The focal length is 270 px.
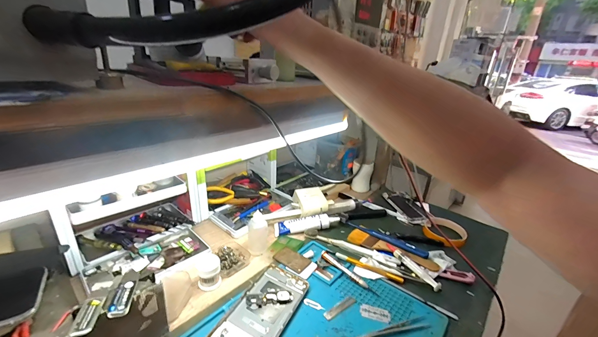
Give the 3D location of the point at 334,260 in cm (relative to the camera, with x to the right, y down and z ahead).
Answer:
(6.2, 16.0, 47.1)

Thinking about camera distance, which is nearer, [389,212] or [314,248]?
[314,248]

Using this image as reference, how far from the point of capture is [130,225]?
534 mm

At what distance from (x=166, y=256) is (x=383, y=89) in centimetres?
44.3

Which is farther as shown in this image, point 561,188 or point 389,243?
point 389,243

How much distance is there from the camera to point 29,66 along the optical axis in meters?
0.198

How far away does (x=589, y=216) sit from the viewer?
0.208 meters

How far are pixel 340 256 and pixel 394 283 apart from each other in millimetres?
96

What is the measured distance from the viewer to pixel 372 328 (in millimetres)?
368

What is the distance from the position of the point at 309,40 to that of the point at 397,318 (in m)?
0.379

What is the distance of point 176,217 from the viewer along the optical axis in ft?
1.841

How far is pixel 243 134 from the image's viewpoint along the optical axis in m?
0.348

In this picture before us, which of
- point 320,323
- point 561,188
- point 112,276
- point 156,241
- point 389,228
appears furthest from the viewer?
point 389,228

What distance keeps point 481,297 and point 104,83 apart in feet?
1.890

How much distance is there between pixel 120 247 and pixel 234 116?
33.4 cm

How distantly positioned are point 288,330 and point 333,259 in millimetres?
146

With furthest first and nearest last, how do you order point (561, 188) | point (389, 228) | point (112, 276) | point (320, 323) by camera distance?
point (389, 228) > point (112, 276) > point (320, 323) > point (561, 188)

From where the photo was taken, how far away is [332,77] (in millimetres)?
276

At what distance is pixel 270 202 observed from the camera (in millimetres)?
672

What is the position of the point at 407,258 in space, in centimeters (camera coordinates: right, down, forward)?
(19.1, 15.8, 47.9)

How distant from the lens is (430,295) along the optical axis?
422mm

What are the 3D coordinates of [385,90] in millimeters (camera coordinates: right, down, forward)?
(82, -73, 257)
